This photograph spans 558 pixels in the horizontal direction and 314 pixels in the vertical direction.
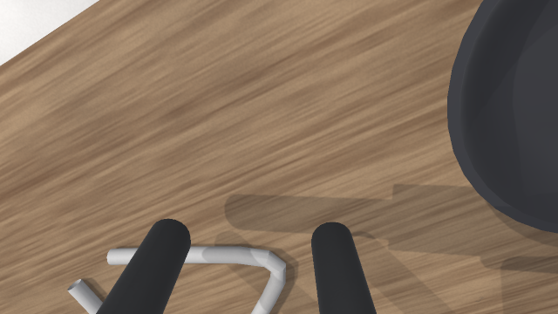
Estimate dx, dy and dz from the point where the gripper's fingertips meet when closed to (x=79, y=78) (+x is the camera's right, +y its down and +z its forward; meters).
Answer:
(-0.060, -0.056, 0.002)

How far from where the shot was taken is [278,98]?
0.125 m

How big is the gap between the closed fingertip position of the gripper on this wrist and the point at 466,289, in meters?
0.091

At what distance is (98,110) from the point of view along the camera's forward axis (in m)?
0.133

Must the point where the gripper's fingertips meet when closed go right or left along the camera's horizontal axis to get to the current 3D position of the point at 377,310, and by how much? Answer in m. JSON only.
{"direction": "right", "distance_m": 0.052}

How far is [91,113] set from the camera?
134 mm

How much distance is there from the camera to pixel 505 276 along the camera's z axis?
144 millimetres

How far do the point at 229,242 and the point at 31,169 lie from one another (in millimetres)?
84

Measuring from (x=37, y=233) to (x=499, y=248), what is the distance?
18.8 centimetres

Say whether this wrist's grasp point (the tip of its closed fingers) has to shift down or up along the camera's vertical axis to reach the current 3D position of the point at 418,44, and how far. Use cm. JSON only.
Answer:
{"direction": "up", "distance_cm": 6.3}

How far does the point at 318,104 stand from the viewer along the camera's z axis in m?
0.124

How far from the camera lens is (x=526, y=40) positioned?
0.107 m

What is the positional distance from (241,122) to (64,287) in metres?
0.119

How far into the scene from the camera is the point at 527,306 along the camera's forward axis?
0.148 m

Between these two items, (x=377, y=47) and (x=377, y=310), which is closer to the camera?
(x=377, y=47)

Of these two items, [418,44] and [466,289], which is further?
[466,289]

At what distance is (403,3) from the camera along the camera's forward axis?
0.360 ft

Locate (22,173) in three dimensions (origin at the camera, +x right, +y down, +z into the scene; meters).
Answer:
(-0.103, 0.006, 0.148)

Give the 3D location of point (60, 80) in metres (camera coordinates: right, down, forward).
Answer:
(-0.077, -0.027, 0.130)

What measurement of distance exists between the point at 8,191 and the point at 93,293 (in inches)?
2.26

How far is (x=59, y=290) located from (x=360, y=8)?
176mm

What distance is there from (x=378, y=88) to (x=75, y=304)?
0.167 meters

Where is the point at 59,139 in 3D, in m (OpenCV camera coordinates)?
(-0.083, -0.007, 0.140)

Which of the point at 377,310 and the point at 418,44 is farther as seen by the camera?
the point at 377,310

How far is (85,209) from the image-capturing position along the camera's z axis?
0.497 feet
